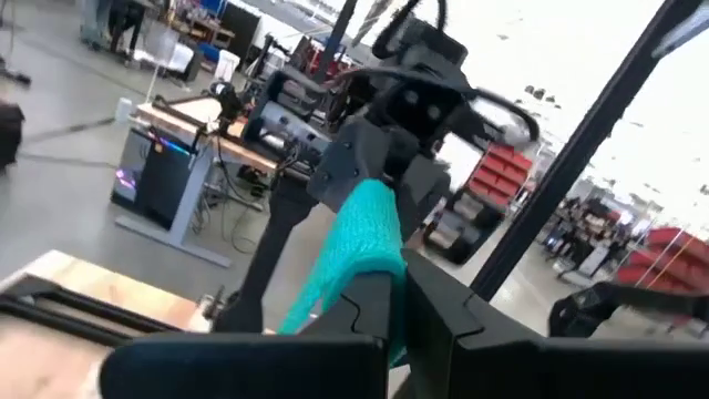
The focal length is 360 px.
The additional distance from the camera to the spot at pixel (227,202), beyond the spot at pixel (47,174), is 0.8 m.
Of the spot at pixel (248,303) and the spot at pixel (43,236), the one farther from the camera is the spot at pixel (43,236).
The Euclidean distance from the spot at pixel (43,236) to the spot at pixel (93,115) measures 1.9 m.
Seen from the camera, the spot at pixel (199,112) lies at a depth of 2.2 m.
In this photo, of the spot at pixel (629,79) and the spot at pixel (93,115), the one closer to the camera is the spot at pixel (629,79).
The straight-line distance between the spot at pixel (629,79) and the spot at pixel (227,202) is 3.0 m.
